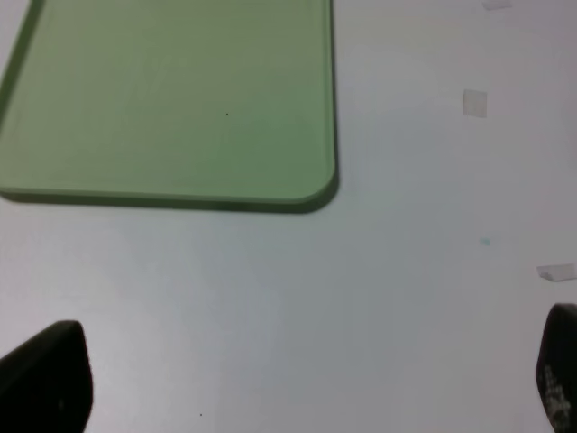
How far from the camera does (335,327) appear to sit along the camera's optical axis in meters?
0.363

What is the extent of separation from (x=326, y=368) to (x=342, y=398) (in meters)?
0.020

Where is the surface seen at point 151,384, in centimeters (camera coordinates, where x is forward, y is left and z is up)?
(33.8, 8.3, -10.5)

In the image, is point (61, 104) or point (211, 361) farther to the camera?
point (61, 104)

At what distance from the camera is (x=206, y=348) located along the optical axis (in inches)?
13.83

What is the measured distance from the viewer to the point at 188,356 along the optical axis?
0.348 m

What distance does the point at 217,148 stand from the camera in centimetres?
42.7

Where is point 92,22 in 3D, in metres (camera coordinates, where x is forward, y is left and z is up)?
(0.490, 0.173, 0.169)

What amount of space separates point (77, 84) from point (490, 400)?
1.272ft

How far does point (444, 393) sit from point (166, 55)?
345 mm

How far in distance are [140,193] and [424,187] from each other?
21.3cm

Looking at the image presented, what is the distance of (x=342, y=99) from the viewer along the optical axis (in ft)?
1.525

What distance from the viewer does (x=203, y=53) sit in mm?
477

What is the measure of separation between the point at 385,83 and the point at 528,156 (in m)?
0.132

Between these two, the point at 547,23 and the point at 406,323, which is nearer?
the point at 406,323

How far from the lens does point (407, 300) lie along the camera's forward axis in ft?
1.229

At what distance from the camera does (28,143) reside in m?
0.421

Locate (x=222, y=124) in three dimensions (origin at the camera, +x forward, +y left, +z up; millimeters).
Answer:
(439, 52, 72)

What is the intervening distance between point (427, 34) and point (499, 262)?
9.14 inches

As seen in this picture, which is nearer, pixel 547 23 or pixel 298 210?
pixel 298 210

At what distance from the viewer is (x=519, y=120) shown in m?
0.462
